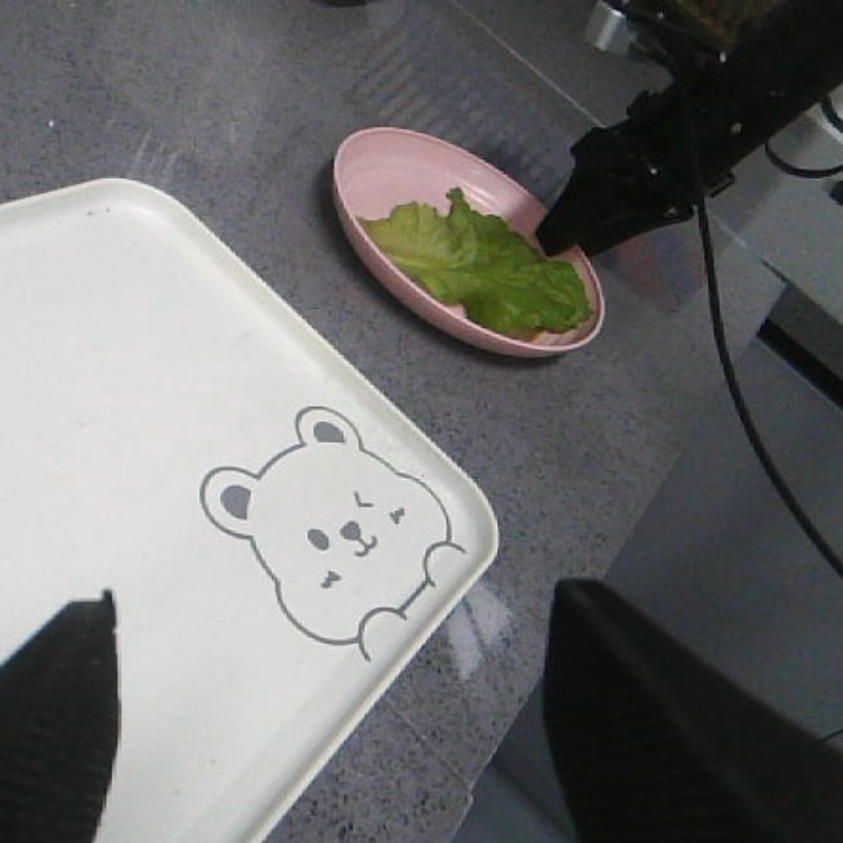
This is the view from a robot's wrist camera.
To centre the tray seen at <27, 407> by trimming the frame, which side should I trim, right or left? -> right
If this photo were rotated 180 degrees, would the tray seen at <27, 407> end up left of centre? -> no
